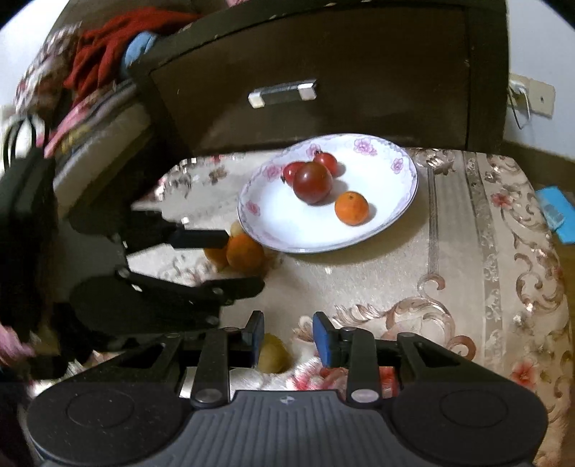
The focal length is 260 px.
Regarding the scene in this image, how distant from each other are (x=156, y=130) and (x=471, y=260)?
1.807ft

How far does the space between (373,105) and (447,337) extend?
0.261 metres

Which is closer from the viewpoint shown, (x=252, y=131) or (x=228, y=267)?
(x=228, y=267)

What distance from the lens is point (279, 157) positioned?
310 mm

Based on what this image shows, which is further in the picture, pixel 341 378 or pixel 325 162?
pixel 325 162

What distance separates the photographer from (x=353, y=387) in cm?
6.1

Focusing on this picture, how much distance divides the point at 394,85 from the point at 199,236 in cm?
26.3

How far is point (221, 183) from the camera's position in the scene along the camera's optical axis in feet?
1.211

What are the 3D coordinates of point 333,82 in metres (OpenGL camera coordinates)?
(0.051, 0.203, -0.265)

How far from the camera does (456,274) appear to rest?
0.182 m

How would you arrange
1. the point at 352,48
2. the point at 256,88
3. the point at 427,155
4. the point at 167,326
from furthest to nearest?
the point at 256,88 > the point at 427,155 > the point at 352,48 > the point at 167,326

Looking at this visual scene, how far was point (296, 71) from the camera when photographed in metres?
0.267

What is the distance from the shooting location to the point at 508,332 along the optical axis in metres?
0.137

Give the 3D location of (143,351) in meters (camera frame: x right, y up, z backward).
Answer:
(-0.048, -0.032, -0.073)

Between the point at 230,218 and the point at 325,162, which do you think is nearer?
the point at 325,162

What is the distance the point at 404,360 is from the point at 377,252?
15.7cm

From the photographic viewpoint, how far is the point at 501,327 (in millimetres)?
142

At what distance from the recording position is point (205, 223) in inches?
12.73

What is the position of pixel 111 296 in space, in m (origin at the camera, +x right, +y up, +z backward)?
(-0.098, -0.023, -0.121)

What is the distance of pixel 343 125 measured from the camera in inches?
12.10

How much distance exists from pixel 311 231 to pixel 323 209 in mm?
31

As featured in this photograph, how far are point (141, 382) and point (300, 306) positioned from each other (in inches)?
6.45

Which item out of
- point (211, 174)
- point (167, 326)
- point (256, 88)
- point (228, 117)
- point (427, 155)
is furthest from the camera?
point (211, 174)
